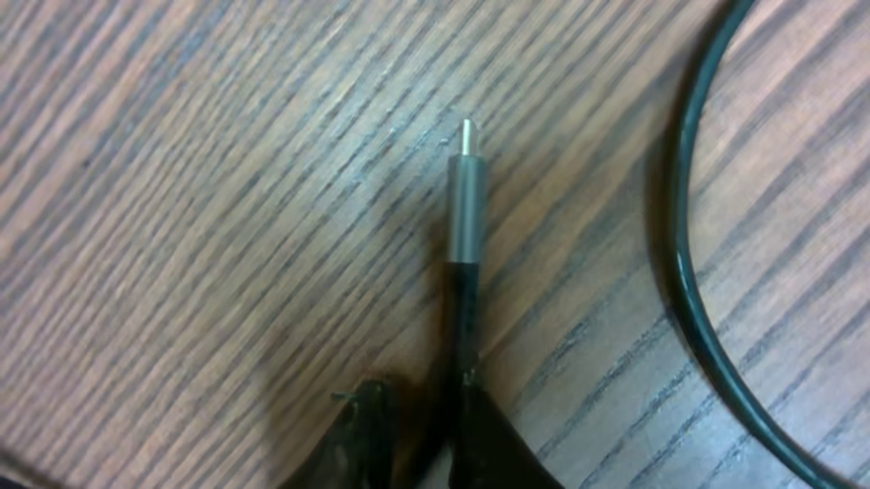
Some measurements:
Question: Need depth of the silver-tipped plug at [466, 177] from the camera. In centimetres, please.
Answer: 9.3 cm

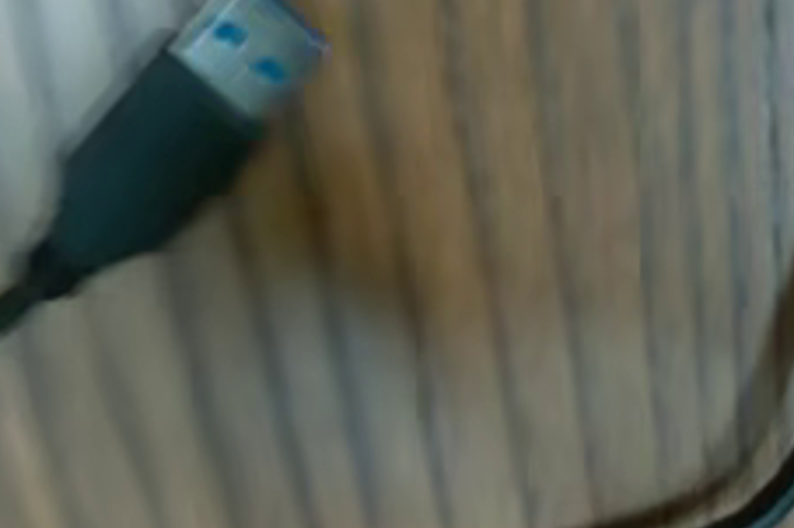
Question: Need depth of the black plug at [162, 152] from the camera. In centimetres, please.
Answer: 13.3 cm

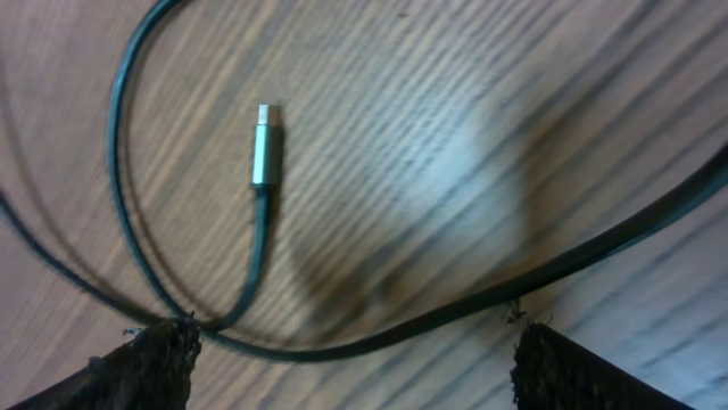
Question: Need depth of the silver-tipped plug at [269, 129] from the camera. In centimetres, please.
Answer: 13.1 cm

